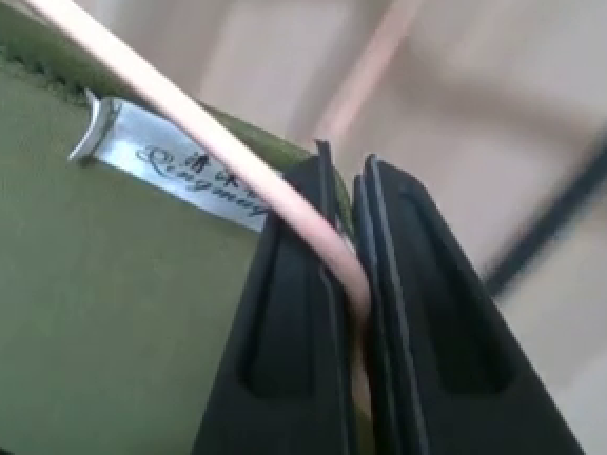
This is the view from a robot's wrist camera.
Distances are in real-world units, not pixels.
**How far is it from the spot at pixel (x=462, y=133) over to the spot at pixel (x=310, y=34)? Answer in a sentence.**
The distance is about 0.15 meters.

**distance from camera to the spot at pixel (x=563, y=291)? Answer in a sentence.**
Its depth is about 0.65 meters.

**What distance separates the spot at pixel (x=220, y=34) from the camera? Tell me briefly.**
Roughly 0.56 meters from the viewpoint.

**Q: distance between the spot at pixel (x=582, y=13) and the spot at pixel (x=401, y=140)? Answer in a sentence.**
That's roughly 0.17 meters.

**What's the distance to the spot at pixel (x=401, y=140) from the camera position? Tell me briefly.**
Around 0.59 meters.

